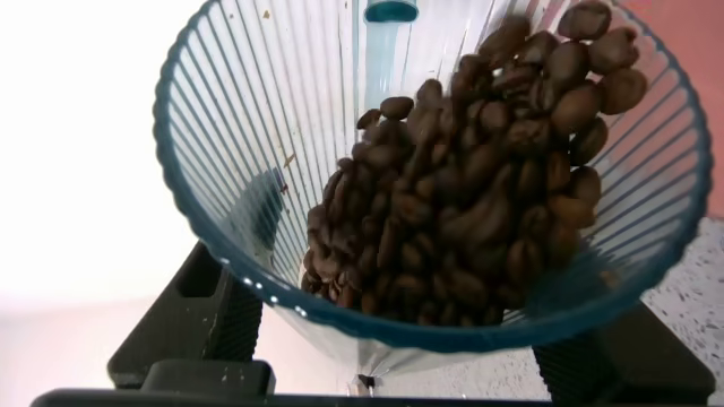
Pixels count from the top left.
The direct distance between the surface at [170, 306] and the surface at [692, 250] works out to 219 millimetres.
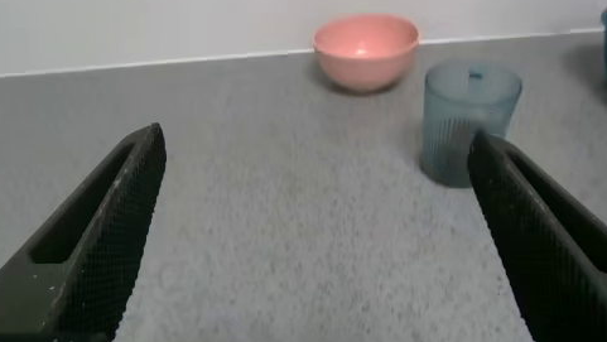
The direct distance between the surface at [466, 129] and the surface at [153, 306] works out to 322 millimetres.
